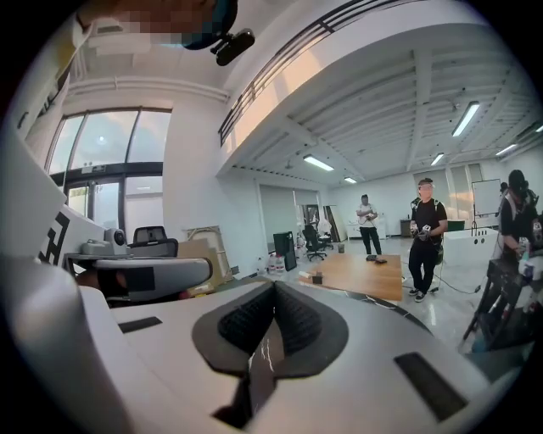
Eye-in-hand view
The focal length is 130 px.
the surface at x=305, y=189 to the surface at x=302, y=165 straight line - 5.8 ft.
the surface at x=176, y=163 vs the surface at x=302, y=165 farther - The surface at x=302, y=165.
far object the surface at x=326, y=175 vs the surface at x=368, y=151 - The surface at x=326, y=175.
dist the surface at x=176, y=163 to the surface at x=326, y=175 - 16.8 ft.
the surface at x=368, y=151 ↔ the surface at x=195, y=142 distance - 15.2 ft.
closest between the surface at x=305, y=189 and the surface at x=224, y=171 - The surface at x=224, y=171.
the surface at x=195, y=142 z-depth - 8.9 ft.
